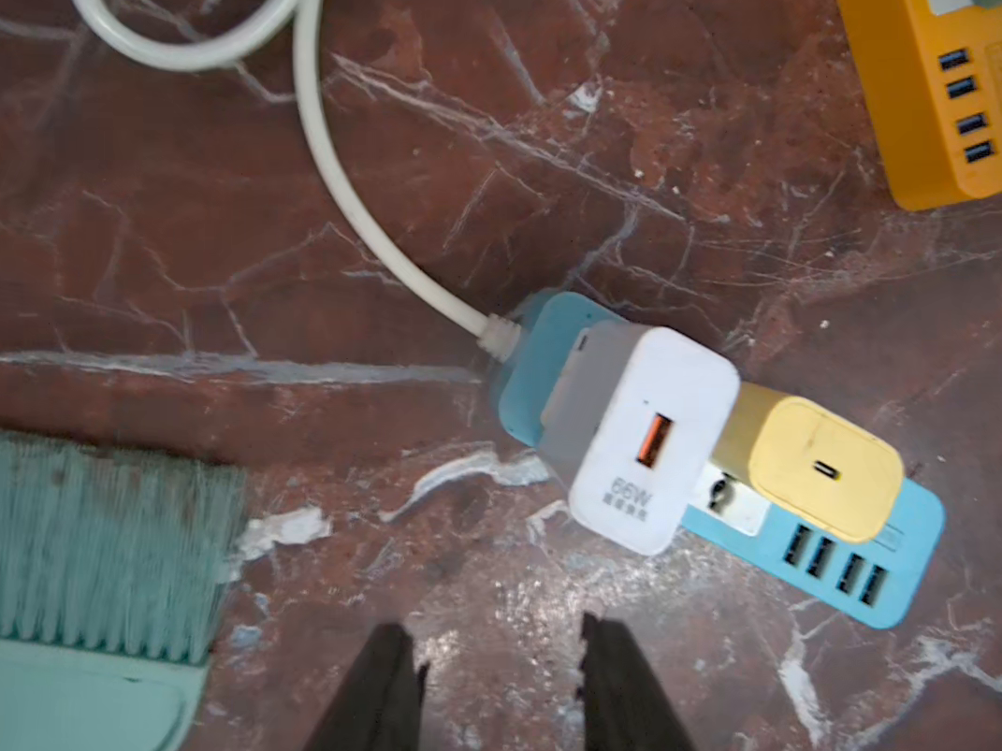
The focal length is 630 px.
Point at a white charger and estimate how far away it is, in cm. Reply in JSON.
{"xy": [643, 397], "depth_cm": 15.5}
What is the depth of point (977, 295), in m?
0.253
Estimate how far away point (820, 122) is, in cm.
24.5
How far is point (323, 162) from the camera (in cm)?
21.7
